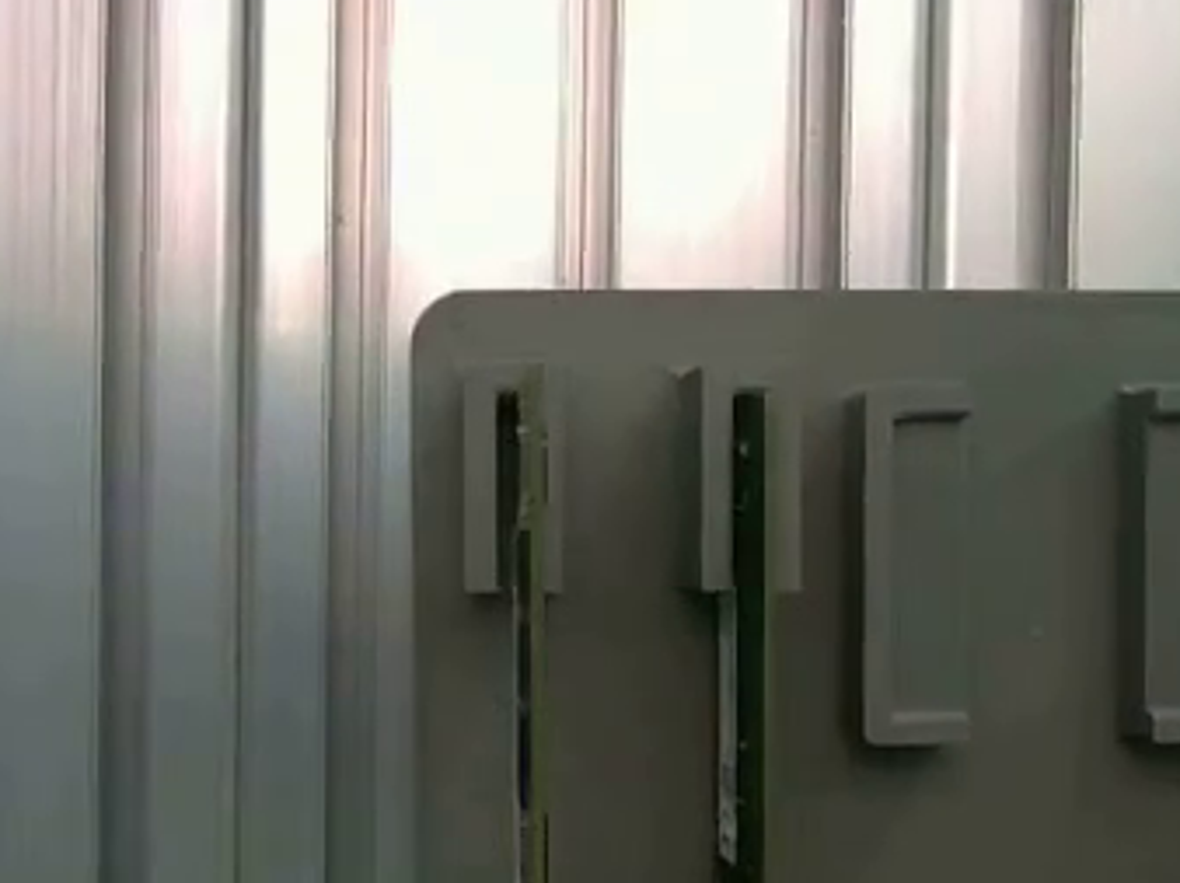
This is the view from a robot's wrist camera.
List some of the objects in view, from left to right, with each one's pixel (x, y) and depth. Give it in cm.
- gray plastic holder: [483, 574]; 21.1 cm
- gray plastic holder: [706, 396]; 21.1 cm
- gray plastic holder: [912, 441]; 22.3 cm

